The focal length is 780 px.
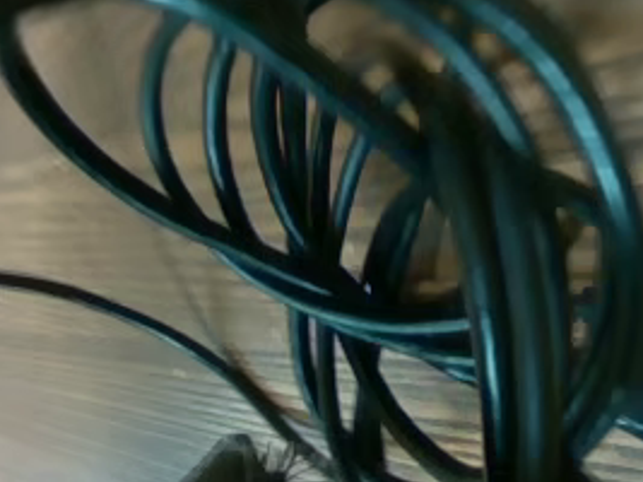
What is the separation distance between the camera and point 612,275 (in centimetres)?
10.0

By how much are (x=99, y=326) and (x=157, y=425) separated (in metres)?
0.04

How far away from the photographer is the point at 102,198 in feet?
0.92

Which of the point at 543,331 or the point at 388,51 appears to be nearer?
the point at 543,331

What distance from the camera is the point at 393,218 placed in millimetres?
156

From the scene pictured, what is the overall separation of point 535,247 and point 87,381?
0.29 meters

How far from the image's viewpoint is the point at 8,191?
336 mm

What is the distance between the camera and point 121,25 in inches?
9.29

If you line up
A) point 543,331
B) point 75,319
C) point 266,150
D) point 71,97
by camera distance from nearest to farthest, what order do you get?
point 543,331 < point 266,150 < point 71,97 < point 75,319

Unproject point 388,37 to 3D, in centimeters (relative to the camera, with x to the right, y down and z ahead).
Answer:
(1.4, -4.2, 15.8)

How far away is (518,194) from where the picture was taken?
8.9 cm

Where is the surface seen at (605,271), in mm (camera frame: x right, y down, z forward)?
(38, 4, 101)

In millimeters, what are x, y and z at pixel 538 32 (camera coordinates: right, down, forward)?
(29, -27, 99)

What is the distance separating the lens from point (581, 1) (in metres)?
0.13

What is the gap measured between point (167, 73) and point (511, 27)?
0.472ft

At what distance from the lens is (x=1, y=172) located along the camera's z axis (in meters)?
0.34

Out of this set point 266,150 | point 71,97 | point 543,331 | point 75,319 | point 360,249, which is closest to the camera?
point 543,331

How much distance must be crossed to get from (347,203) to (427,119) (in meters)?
0.07

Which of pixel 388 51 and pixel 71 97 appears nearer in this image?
pixel 388 51

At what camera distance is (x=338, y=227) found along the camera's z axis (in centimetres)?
16.0

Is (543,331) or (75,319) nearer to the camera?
(543,331)

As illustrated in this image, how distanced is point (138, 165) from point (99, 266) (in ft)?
0.20
